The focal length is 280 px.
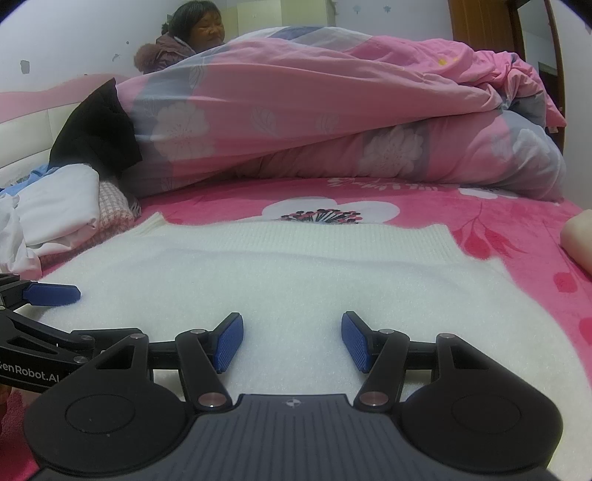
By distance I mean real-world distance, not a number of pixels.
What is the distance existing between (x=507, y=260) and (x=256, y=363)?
0.294 meters

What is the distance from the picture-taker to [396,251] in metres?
0.226

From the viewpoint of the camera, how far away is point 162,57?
0.679 metres

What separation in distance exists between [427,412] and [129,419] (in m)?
0.065

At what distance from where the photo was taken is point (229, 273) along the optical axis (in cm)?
19.3

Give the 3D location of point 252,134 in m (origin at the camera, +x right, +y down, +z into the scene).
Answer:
(-0.071, -0.195, 0.418)

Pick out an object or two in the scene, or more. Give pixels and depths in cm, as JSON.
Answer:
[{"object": "dark padded jacket", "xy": [165, 51], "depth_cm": 67.2}, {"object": "bulky pink quilt", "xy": [333, 122], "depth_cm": 41.4}]

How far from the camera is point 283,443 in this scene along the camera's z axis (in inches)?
1.72

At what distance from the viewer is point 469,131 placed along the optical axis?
16.47 inches

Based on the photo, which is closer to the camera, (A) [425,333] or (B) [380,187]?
(A) [425,333]

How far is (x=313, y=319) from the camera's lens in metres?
0.144

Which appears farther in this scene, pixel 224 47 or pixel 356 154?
pixel 356 154

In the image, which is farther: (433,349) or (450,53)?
(450,53)

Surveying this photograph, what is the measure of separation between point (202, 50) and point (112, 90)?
524 millimetres

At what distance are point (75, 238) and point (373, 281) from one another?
1.275ft

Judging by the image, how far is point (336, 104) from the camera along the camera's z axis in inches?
14.93

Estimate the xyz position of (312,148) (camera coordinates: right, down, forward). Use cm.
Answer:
(3.2, -19.7, 49.1)

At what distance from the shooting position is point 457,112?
403mm
